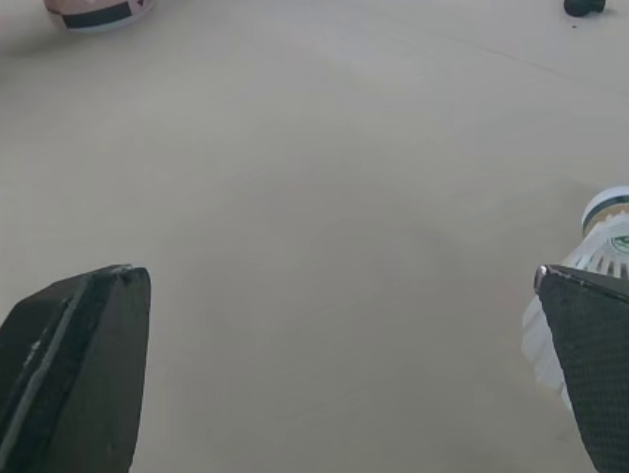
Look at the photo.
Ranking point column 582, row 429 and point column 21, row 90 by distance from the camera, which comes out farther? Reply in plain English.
Measured from the camera, the farther of point column 582, row 429 and point column 21, row 90 is point column 21, row 90.
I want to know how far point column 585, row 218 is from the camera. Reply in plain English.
Measured from the camera, point column 585, row 218 is 0.194 m away.
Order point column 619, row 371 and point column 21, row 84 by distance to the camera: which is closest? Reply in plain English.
Comparing how far point column 619, row 371 and point column 21, row 84 are from the camera, the nearer is point column 619, row 371.
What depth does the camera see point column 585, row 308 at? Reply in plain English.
In camera coordinates, point column 585, row 308 has a depth of 0.088 m.
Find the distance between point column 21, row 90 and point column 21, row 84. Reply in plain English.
The actual distance between point column 21, row 90 and point column 21, row 84 is close to 0.006 m.
